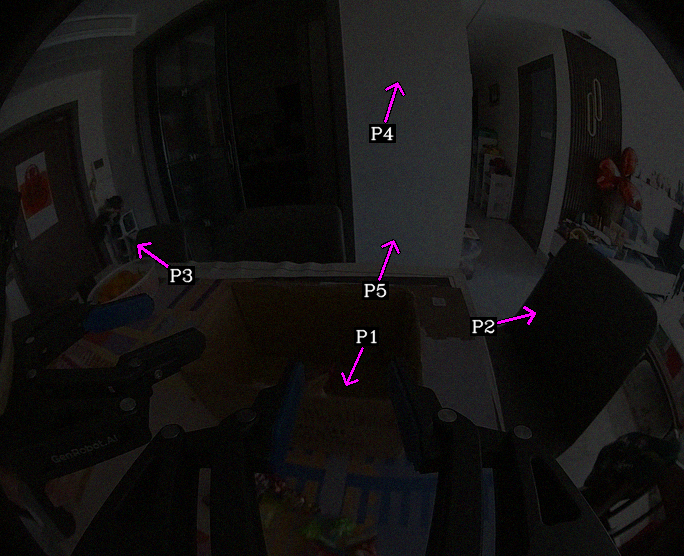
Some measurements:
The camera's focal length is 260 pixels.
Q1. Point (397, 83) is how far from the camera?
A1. 90.7 centimeters

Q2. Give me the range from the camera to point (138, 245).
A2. 83.3 centimeters

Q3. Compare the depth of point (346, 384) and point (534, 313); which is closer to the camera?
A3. Point (346, 384)

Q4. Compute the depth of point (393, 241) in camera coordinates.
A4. 139.3 centimeters

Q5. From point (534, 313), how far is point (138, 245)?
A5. 142.6 centimeters

